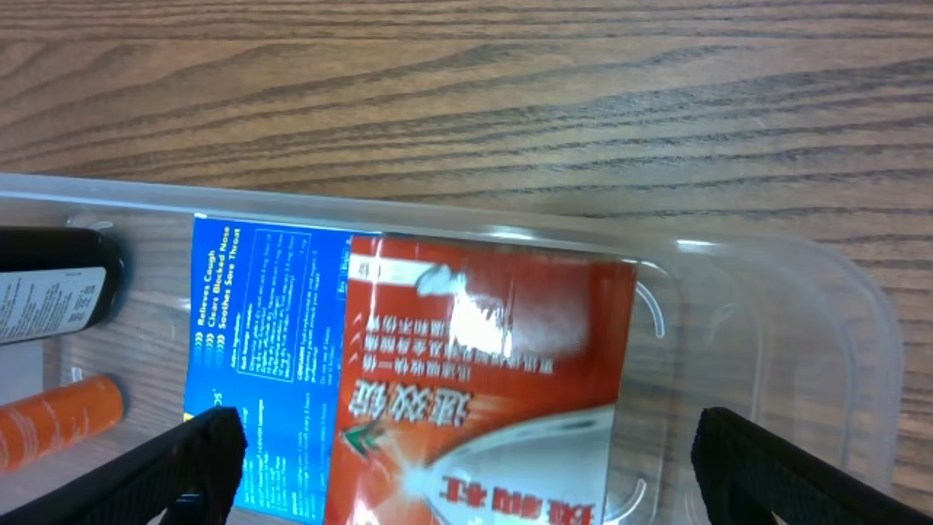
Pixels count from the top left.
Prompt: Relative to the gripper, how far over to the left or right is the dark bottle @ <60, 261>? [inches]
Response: About 6.9 inches left.

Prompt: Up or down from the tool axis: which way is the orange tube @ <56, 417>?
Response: You'd move down.

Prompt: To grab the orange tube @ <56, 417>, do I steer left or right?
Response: Left, I think.

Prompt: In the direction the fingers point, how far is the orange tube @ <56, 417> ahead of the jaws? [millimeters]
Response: 88 millimeters from the fingertips.

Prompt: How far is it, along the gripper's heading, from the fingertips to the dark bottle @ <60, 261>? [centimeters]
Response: Approx. 11.1 centimeters.

